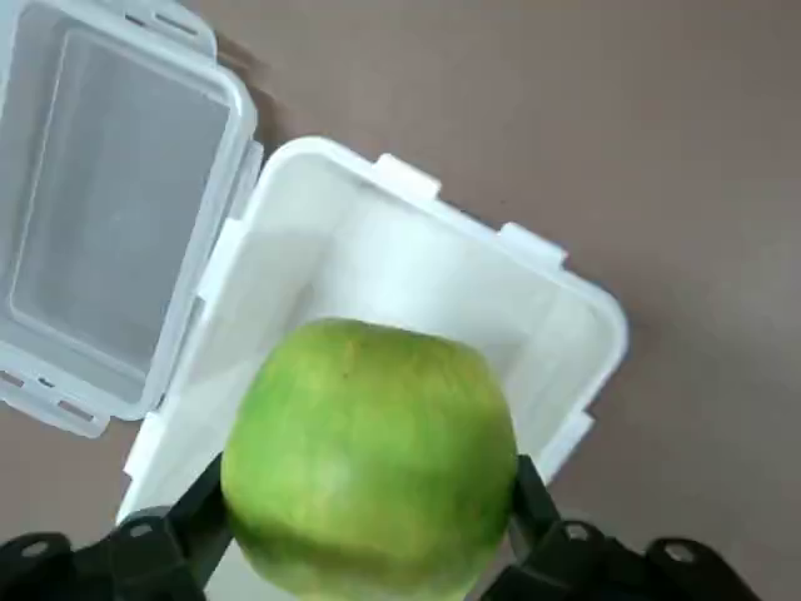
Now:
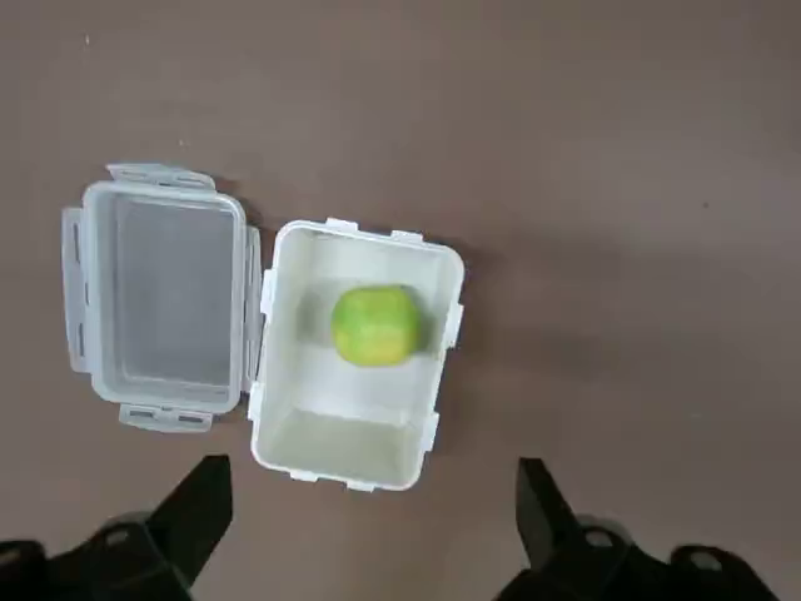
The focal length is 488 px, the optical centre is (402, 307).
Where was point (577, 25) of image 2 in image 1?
out of view
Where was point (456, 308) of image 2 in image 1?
[577, 422]
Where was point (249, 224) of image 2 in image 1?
[256, 137]
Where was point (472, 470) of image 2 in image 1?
out of view
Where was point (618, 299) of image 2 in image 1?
out of view
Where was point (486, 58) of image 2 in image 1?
out of view
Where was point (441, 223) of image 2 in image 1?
[569, 239]
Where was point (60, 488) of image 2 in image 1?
out of view
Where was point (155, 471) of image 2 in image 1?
[15, 455]
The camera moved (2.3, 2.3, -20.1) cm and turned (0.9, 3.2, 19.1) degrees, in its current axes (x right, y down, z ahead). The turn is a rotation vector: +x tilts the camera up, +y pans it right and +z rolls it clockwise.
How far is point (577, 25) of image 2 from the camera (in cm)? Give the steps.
Same point in image 1: out of view, so can't triangulate
Depth ≈ 43.2 cm
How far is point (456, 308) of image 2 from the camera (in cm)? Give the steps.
Same point in image 1: (577, 422)
Lens distortion: small
Corrected for the turn = (577, 422) rotated by (-0.9, -3.2, -19.1) degrees = (576, 369)
Shift in x = 576 - 456 = 120 px
Pixels from centre = 576 - 402 = 174 px
Depth = (focal length * move right - pixels from centre * move ahead) / shift = (488 * 2.3 - 174 * (-20.1)) / 120 = (1122.4 - (-3497.4)) / 120 = 4619.8 / 120 = 38.5 cm
